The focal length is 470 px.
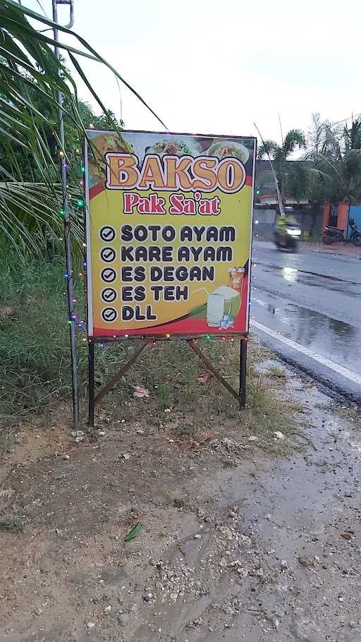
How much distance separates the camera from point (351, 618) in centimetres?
192

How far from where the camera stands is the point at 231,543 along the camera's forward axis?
233 cm

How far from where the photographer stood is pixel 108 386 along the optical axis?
3.39 metres

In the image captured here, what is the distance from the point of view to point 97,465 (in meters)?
2.95

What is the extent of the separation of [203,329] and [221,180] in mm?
1076

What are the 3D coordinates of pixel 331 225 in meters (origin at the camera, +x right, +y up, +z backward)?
(8.68, 5.48, -27.16)

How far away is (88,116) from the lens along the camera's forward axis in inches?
216

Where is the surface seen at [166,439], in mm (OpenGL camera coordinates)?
(-100, -825, -3287)

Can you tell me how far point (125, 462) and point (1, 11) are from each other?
8.42ft

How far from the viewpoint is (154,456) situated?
3.08 meters

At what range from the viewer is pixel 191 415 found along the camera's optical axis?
3615mm

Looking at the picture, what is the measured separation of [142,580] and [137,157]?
2422 millimetres

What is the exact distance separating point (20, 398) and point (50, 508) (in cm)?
128

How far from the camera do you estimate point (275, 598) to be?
2.00 m

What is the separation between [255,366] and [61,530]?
3.06 metres

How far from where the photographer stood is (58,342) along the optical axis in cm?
418

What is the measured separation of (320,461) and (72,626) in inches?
74.3

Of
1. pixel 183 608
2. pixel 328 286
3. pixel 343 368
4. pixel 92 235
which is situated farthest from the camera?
pixel 328 286

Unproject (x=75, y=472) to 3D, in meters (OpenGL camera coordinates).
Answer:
(-0.64, -0.92, -2.88)

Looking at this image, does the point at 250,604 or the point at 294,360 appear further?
the point at 294,360

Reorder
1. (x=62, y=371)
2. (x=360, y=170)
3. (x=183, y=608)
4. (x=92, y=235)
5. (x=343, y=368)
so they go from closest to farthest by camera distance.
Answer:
(x=183, y=608) < (x=92, y=235) < (x=62, y=371) < (x=343, y=368) < (x=360, y=170)

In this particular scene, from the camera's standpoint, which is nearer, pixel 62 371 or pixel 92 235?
pixel 92 235
